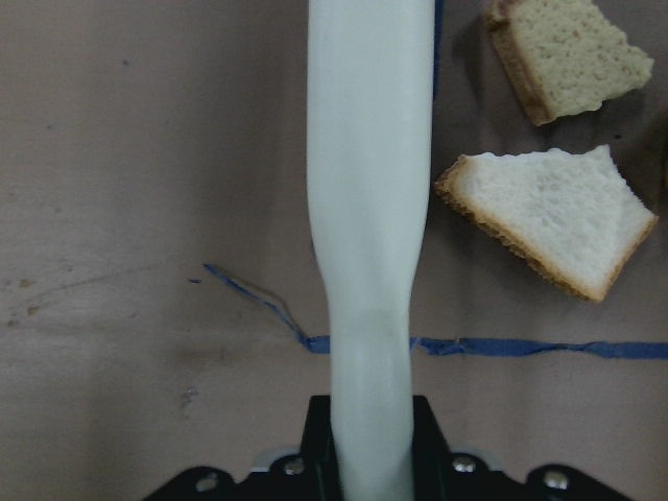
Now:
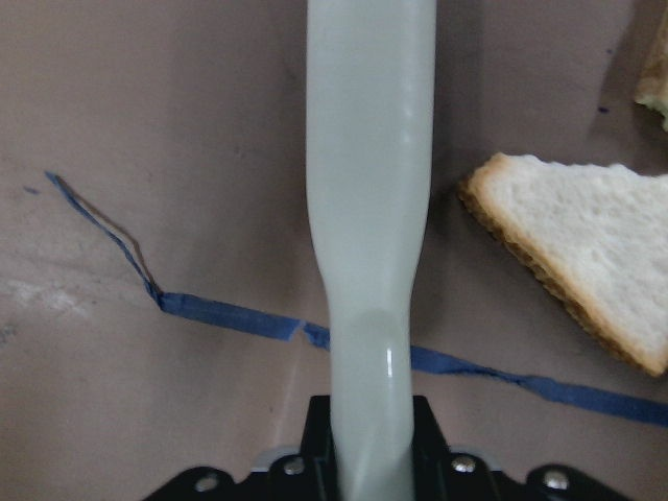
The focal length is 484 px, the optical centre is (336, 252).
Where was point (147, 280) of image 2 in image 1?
[297, 330]
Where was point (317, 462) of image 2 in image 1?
on the gripper
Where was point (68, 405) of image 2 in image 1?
[252, 438]
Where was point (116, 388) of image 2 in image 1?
[287, 417]
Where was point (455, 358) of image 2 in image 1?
[534, 341]
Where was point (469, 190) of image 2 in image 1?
moved
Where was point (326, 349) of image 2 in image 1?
[439, 354]
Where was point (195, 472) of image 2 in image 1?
on the gripper
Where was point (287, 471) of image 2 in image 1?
on the gripper
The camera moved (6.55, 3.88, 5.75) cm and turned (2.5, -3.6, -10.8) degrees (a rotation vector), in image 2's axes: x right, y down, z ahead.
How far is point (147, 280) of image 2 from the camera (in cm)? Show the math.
Match in image 1: (297, 330)
Lens distortion: small
Without the rotation = (297, 330) rotated by (-2.5, 3.6, 10.8) degrees = (311, 345)
Disparity in x = 311 − 147 = 164 px
Pixels from centre = 311 − 336 = -25 px
Depth = (focal length × move right − pixels from centre × move ahead) / disparity = (484 × 6.55 − (-25) × 5.75) / 164 = (3170.2 − (-143.75)) / 164 = 3313.95 / 164 = 20.2 cm
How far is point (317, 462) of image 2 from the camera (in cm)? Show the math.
Match in image 1: it moves with the camera, so can't triangulate
Depth by eye ≈ 11.7 cm
